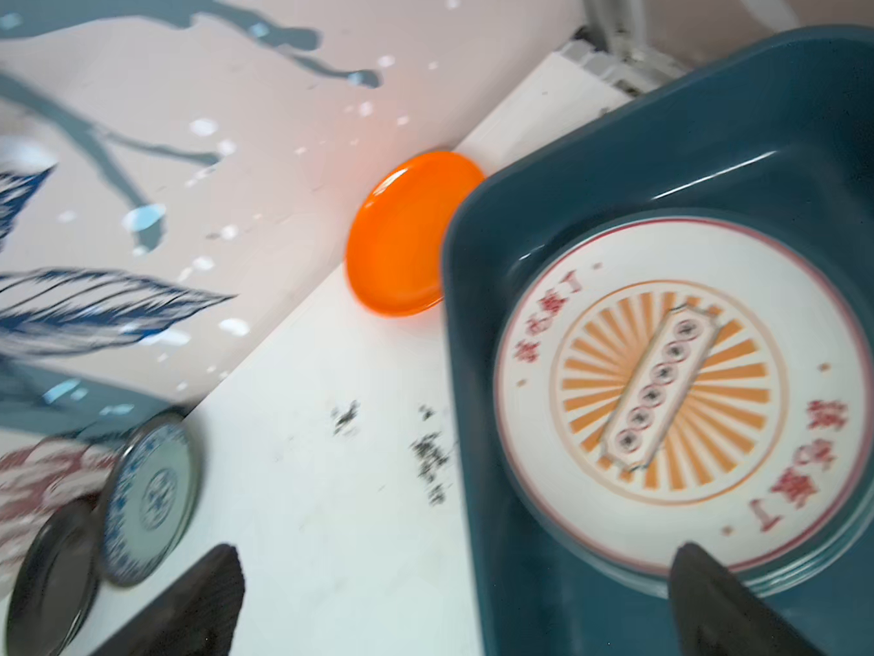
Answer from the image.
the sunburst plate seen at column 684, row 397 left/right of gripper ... right
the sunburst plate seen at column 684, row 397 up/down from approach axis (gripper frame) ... down: 5.0 centimeters
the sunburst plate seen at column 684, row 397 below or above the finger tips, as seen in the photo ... above
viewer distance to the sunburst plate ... 22.7 centimeters
